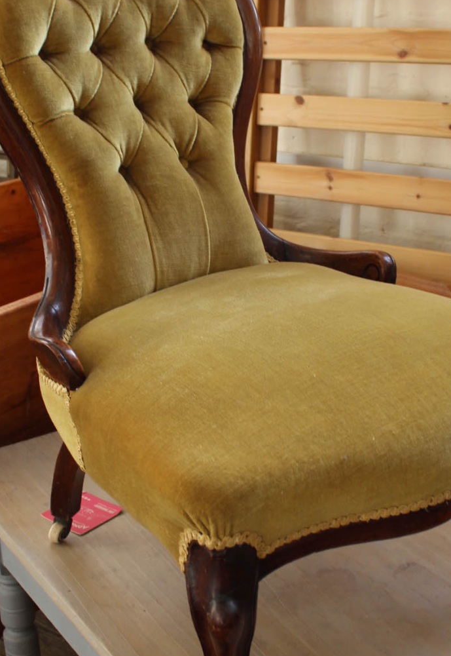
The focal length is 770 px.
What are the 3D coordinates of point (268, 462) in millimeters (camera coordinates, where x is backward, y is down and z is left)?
(-609, 106, -34)

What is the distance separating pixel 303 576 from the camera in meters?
0.98

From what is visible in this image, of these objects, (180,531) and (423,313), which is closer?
(180,531)

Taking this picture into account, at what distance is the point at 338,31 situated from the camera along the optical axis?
62.1 inches

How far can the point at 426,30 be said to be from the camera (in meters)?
1.49

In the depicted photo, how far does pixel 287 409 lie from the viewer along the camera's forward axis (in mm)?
655

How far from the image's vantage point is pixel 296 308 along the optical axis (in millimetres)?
831

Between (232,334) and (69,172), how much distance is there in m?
0.31

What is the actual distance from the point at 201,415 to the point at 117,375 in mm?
131

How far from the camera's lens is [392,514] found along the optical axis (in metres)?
0.71

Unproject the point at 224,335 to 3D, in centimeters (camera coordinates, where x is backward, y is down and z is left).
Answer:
(-77, 1, 0)

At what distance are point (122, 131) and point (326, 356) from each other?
44 centimetres

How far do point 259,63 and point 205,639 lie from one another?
83 centimetres

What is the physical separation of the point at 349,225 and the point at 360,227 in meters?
0.11

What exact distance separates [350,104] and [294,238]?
33 centimetres

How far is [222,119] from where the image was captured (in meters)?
1.10

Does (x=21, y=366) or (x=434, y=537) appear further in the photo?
(x=21, y=366)

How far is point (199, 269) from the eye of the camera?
3.38 ft

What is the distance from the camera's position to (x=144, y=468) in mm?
654

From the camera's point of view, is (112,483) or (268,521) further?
(112,483)

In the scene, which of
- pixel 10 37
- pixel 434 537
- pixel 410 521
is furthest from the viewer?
pixel 434 537

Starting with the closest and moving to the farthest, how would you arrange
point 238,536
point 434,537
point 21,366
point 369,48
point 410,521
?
point 238,536 → point 410,521 → point 434,537 → point 21,366 → point 369,48

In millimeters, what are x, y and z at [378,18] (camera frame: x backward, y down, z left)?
(-1648, -671, -332)
